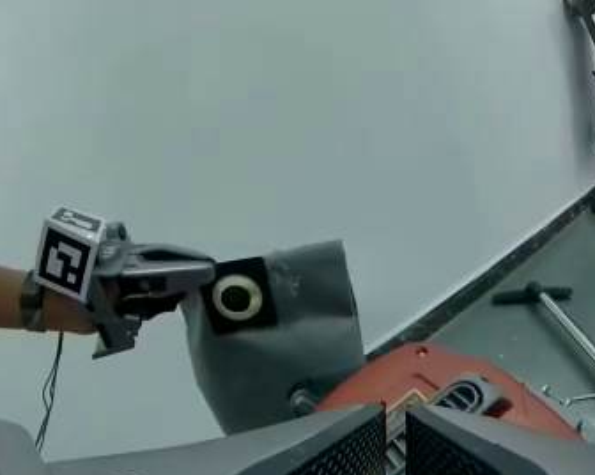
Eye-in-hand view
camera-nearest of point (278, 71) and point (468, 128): point (278, 71)
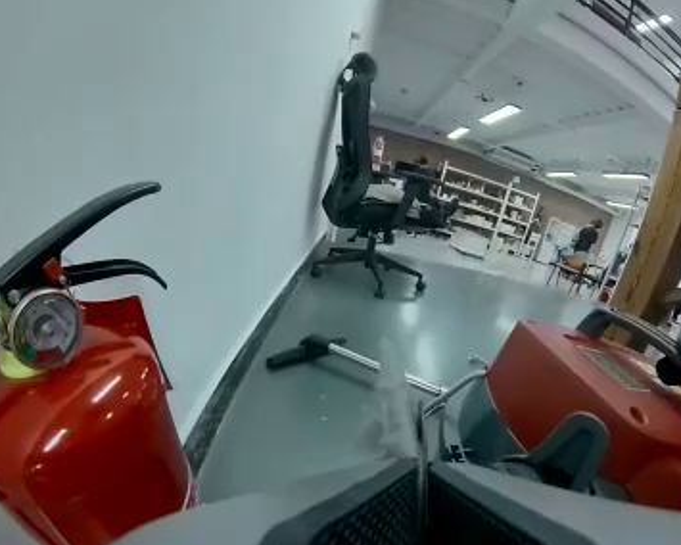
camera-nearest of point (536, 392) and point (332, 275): point (536, 392)
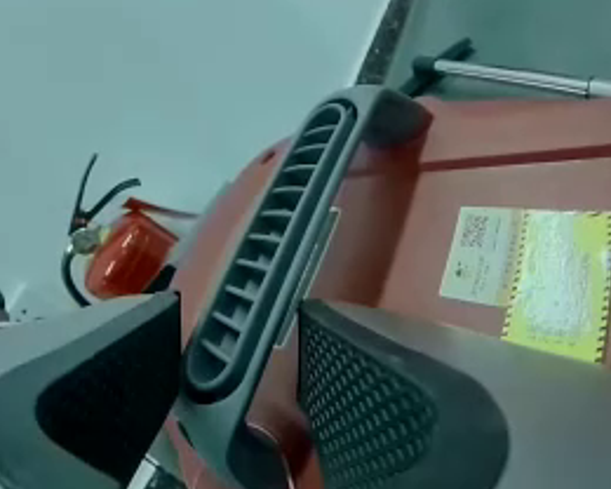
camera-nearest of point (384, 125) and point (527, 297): point (527, 297)
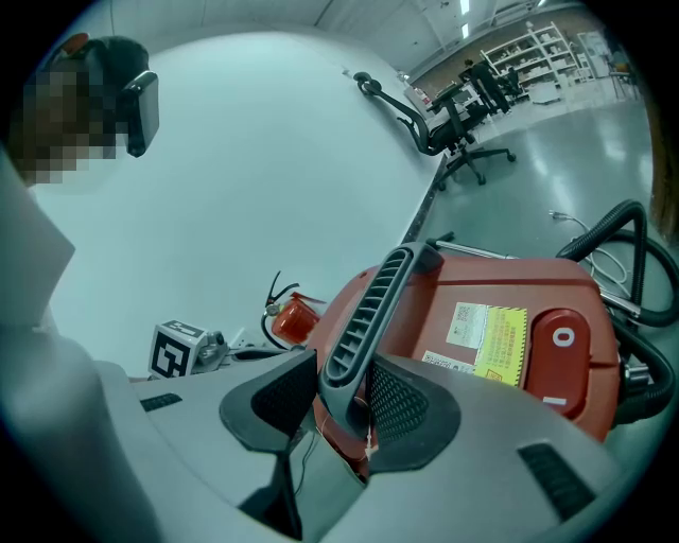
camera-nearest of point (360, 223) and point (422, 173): point (360, 223)
